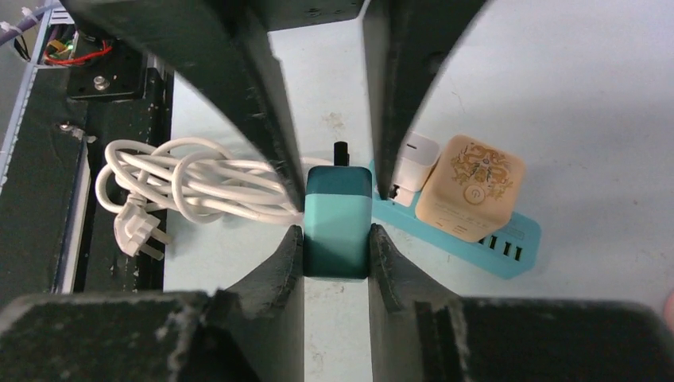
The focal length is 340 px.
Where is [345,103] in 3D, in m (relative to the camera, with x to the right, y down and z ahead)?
(0.006, -0.095, 0.370)

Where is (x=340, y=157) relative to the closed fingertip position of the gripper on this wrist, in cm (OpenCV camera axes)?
(0.1, -3.3, 0.3)

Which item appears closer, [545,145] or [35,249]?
[35,249]

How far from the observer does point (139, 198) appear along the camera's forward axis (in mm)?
275

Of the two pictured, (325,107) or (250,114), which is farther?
(325,107)

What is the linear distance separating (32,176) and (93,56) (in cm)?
13.9

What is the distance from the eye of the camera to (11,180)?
0.980 ft

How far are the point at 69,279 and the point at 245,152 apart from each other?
177 mm

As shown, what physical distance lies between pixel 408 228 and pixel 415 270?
211 mm

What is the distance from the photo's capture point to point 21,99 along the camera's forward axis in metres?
0.336

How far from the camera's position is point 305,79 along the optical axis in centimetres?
38.0

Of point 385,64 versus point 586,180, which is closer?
point 385,64

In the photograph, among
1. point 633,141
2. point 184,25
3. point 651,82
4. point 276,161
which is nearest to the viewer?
point 184,25

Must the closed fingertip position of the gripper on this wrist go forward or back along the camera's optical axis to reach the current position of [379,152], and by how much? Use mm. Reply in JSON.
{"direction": "back", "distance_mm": 22}

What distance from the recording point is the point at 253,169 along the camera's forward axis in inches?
11.96

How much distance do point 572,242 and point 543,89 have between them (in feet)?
0.614

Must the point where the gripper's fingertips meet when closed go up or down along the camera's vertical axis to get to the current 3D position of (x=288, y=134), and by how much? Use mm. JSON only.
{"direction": "up", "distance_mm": 38}

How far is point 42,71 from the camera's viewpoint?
352mm

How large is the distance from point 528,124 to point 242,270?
33.3cm

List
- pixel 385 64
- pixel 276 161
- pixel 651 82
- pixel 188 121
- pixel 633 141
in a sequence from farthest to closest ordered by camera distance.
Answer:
1. pixel 651 82
2. pixel 633 141
3. pixel 188 121
4. pixel 276 161
5. pixel 385 64

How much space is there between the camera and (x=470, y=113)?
375 millimetres

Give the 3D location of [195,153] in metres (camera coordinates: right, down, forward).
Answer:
(-0.119, -0.031, 0.281)

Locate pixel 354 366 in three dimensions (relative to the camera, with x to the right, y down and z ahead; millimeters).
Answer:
(11, 134, 261)

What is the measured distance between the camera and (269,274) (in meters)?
0.091

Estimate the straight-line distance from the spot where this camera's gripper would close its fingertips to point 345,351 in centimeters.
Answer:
15.7

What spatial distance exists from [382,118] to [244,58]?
0.049 meters

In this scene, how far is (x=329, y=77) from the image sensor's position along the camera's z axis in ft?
1.256
